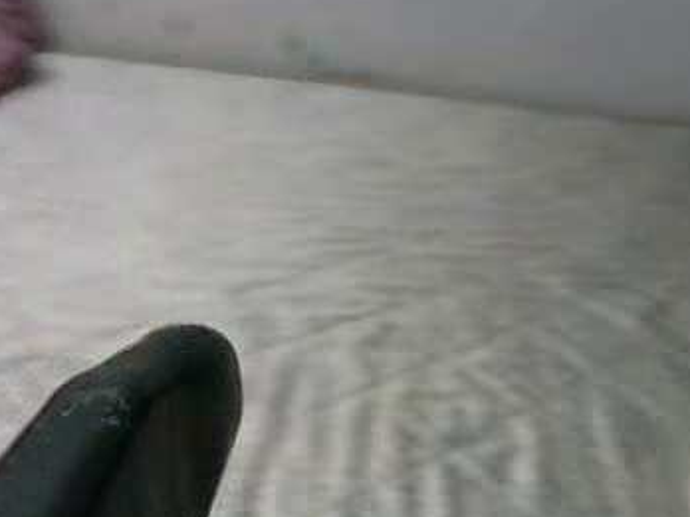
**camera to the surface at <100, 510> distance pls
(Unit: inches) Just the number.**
2.6

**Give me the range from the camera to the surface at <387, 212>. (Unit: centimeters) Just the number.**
95.9

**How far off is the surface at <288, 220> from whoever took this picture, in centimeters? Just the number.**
92.8

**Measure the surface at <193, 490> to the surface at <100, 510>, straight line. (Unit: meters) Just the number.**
0.026

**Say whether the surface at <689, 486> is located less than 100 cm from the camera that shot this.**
yes

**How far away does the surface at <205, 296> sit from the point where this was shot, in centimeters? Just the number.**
79.4

